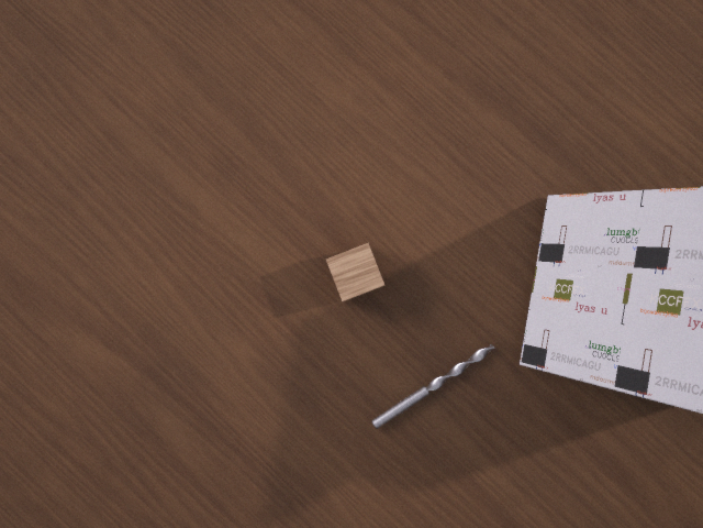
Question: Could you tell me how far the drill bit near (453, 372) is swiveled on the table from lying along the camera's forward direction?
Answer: 57 deg

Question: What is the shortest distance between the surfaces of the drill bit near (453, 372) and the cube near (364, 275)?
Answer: 2.3 inches

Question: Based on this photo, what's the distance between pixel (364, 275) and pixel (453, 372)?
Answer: 2.9 inches

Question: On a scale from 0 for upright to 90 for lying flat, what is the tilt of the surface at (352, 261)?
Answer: 90 deg

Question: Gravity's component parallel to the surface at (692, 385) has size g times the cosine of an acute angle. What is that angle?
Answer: 32 deg

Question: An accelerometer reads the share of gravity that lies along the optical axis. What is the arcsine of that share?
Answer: 87 deg

